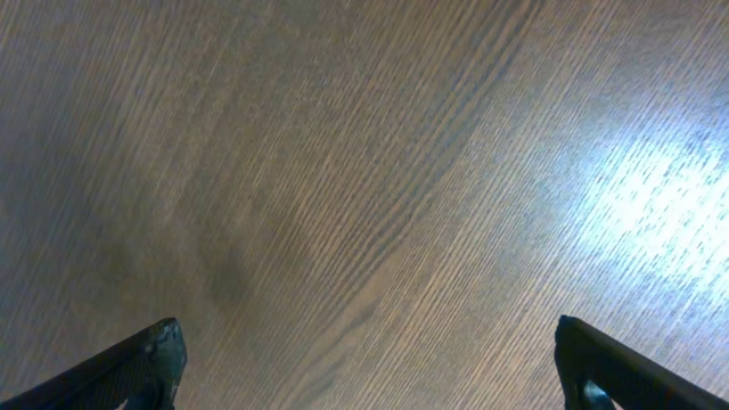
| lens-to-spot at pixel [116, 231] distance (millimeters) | 225 |
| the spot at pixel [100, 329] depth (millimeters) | 232 |
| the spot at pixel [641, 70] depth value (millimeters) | 188 |
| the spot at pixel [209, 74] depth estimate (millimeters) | 210 |
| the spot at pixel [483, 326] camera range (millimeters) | 208 |
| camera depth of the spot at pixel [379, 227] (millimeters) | 208 |
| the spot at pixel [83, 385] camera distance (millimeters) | 64 |
